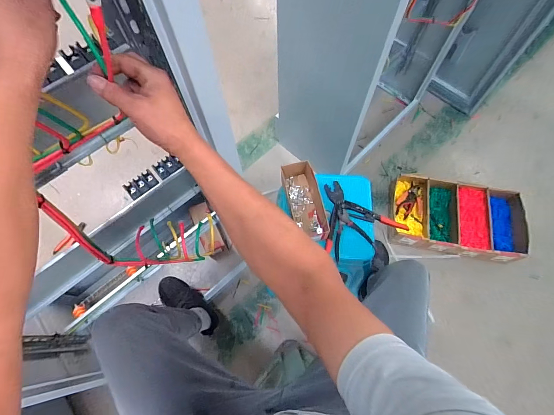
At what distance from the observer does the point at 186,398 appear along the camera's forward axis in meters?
0.56

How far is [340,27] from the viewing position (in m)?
0.80

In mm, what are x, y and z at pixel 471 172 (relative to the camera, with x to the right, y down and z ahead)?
(932, -167, 1402)

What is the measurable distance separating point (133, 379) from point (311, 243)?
1.565 ft

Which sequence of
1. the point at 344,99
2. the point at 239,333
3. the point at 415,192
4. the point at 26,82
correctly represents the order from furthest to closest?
the point at 415,192 > the point at 239,333 > the point at 344,99 > the point at 26,82

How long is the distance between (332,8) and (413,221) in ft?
2.76

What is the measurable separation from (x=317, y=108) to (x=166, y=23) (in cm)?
83.7

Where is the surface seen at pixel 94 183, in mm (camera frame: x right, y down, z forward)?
(-840, -112, 1343)

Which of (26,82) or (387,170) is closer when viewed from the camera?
(26,82)

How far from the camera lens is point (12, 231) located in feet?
0.81

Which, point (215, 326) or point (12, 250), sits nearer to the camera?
point (12, 250)

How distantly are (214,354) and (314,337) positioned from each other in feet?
3.03

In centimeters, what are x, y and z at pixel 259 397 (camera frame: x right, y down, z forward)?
(-3.4, 37.0, 56.7)

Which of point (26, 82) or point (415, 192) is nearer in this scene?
point (26, 82)

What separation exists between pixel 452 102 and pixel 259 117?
98.0cm

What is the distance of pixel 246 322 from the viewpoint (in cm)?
114.8

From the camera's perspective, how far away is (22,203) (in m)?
0.26

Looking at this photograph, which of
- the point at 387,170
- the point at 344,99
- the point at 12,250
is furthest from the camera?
the point at 387,170

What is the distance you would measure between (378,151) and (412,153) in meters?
0.17

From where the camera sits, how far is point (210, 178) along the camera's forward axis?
0.37m

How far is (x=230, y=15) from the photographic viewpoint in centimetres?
183.8

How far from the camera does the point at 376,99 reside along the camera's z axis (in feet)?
5.08

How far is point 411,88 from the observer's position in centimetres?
145.5
